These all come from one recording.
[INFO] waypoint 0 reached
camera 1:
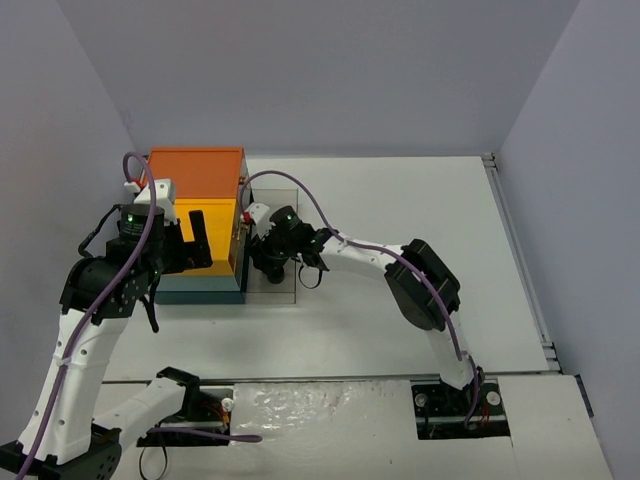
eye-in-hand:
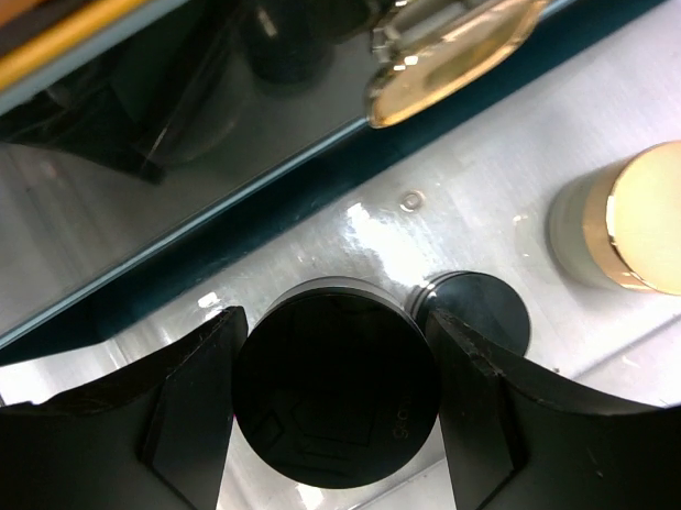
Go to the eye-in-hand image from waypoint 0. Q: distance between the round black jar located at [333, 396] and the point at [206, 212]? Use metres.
My estimate is 0.063 m.
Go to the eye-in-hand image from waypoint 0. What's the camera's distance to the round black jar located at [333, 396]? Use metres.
It's about 0.112 m away.
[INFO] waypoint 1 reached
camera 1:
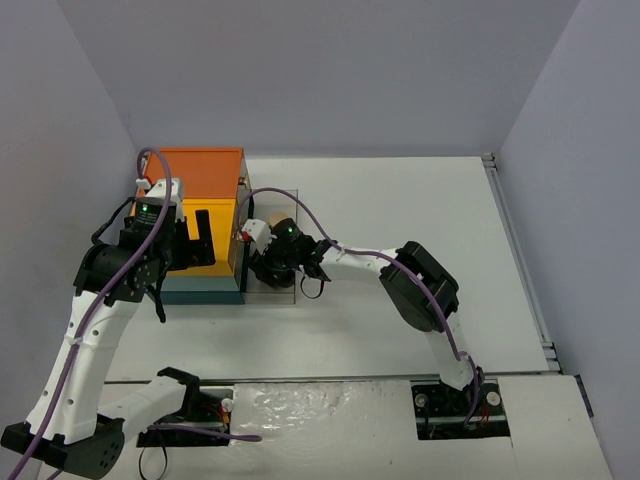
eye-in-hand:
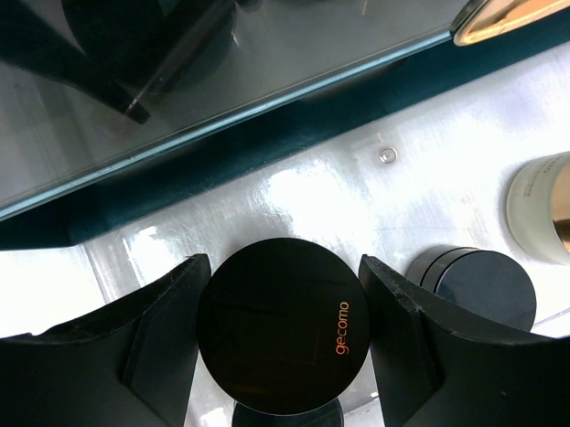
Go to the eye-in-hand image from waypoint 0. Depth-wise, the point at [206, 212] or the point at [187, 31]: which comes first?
Looks like the point at [187, 31].
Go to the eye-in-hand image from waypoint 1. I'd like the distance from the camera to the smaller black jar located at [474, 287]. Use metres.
The depth is 0.148 m.
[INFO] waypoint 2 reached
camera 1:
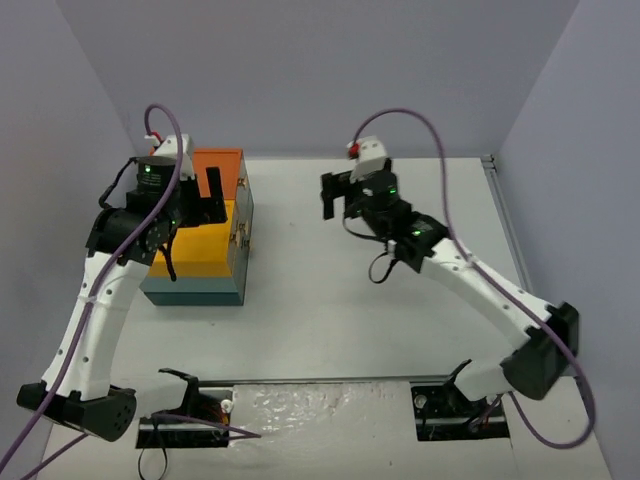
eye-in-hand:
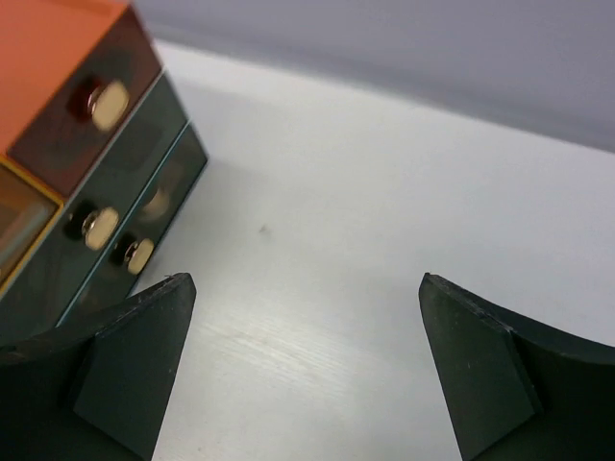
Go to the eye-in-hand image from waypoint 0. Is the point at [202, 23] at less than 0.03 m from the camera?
No.
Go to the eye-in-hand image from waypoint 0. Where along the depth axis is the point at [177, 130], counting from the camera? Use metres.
It's about 0.082 m away.
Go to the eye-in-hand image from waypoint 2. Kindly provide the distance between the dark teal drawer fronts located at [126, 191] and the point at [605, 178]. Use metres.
About 0.573 m, straight-line.
